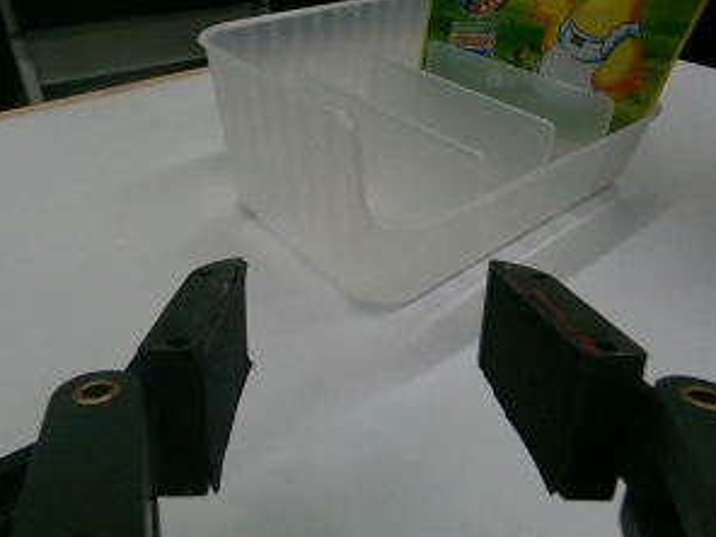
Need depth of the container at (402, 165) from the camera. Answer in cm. 25.8 cm.
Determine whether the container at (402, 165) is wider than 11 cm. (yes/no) Yes.
